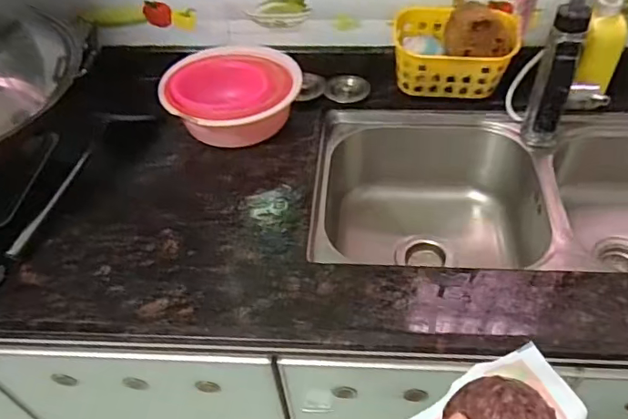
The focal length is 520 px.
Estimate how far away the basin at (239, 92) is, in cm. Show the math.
Edges: (157, 85), (302, 84)
True span ≈ 25.2 cm
Apparent span = √((302 - 157)² + (85 - 84)²) = 145 px
Depth = focal length × true span / apparent span = 520 × 25.2 / 145 = 90.4 cm
